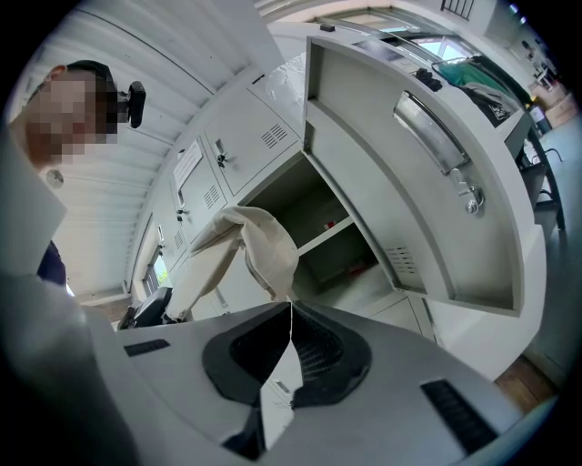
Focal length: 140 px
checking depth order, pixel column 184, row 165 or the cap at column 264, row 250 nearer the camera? It looks like the cap at column 264, row 250 is nearer.
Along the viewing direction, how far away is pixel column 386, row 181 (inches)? 6.3 in.
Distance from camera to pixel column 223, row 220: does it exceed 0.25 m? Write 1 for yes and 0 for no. 0
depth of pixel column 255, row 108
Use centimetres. Its depth is about 37.9 cm.
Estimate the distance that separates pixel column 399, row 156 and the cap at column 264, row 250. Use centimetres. The distance is about 19.6 cm.
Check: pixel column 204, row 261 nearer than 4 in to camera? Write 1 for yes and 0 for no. 0
